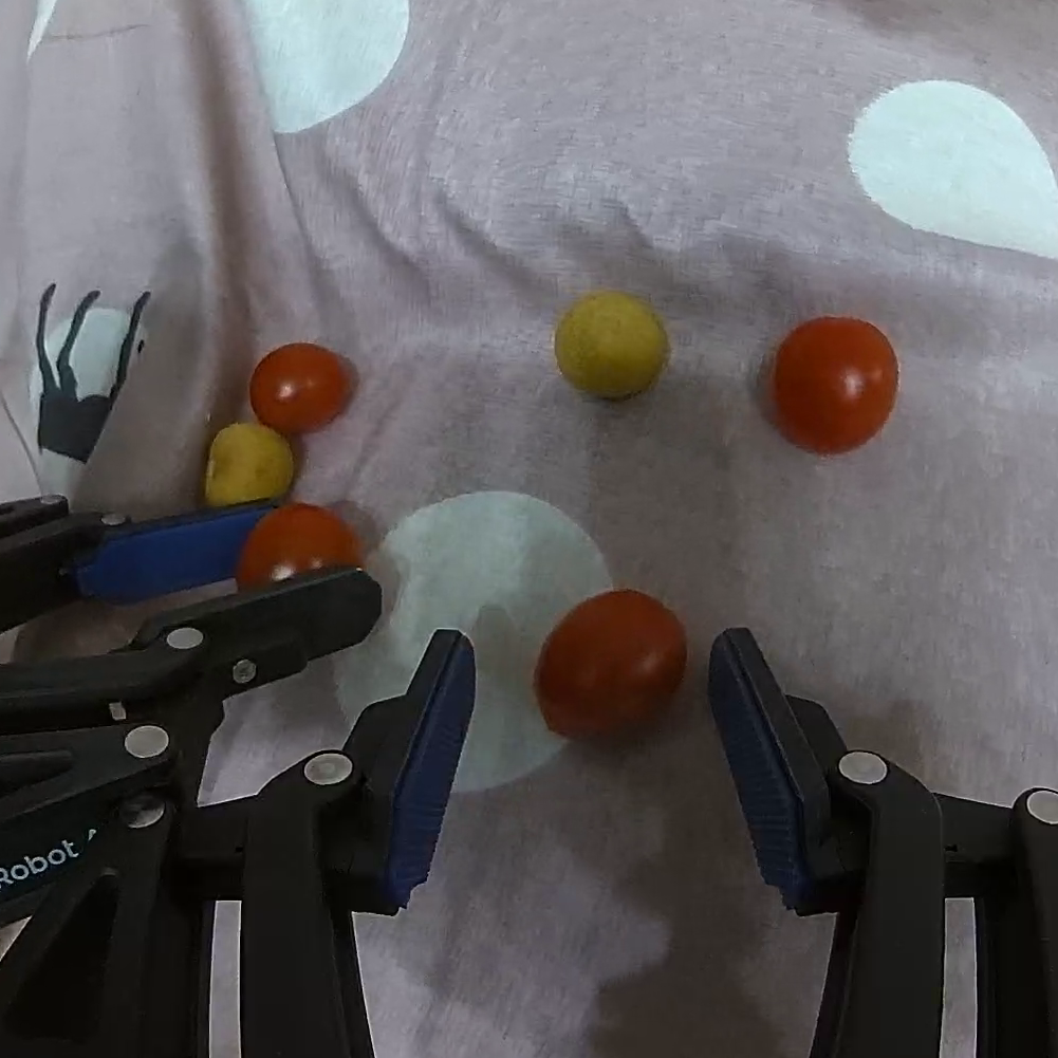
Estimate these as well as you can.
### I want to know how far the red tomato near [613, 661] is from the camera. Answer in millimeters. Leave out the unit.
109

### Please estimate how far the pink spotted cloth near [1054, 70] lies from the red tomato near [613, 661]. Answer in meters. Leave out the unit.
0.20

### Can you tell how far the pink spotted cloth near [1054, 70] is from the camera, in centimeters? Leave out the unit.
12

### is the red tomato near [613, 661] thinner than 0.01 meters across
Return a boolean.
false

